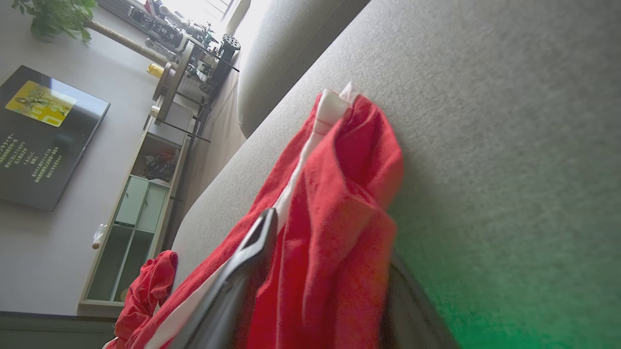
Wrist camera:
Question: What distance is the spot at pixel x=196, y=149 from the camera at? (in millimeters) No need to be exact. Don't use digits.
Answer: two thousand six hundred one millimetres

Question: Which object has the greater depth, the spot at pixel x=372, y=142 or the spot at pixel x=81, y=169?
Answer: the spot at pixel x=81, y=169

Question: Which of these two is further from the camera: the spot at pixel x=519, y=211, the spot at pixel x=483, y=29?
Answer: the spot at pixel x=483, y=29

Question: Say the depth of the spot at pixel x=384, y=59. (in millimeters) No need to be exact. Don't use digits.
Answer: one hundred twenty millimetres

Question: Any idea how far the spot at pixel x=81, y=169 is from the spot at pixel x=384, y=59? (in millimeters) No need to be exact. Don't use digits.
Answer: two thousand eight hundred sixty-three millimetres

